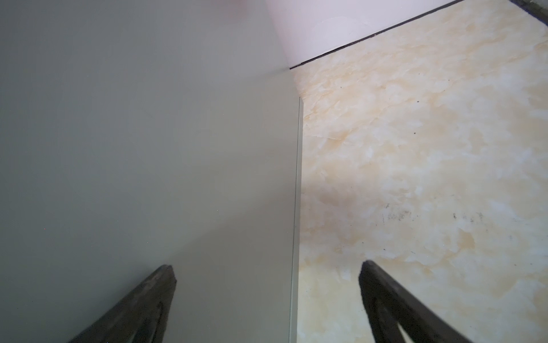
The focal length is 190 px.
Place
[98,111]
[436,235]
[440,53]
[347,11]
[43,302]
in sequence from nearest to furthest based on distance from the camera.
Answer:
[43,302] < [98,111] < [436,235] < [440,53] < [347,11]

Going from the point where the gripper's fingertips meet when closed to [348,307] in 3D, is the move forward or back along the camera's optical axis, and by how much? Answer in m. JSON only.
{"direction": "forward", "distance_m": 0.134}

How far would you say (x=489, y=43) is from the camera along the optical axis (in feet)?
1.052

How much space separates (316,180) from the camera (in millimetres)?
332

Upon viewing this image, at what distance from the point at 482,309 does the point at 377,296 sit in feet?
0.676

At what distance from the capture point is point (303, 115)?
428 mm

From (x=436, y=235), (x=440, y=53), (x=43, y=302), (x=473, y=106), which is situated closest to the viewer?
(x=43, y=302)

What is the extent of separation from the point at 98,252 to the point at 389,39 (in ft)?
1.875

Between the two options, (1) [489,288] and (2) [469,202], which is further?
(2) [469,202]

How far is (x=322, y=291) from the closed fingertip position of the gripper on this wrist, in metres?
0.199

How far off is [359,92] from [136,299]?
17.23 inches

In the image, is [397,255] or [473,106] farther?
[473,106]

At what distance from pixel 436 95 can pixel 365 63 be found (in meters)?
0.160

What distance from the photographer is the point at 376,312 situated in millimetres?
84

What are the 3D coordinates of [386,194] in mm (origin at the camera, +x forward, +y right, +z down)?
(272, 172, 42)

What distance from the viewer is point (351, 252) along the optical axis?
0.836 feet

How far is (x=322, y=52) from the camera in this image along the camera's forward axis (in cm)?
54.4

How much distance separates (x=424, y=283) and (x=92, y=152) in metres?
0.306

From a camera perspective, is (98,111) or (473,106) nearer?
(98,111)

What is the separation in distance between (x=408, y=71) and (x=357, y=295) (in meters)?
0.372

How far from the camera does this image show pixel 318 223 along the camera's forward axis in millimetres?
293

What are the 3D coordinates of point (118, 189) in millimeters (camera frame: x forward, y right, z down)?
(84, -64, 11)

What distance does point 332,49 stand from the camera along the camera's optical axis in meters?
0.535

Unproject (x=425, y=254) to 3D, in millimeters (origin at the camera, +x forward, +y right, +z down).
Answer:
(222, 185, 100)

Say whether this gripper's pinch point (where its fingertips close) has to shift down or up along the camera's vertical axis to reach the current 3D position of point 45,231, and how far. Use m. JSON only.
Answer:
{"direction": "up", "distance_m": 0.029}

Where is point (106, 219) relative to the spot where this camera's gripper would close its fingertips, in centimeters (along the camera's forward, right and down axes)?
(-1.5, -6.4, -2.9)

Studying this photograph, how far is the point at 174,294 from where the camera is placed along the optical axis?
10.3 centimetres
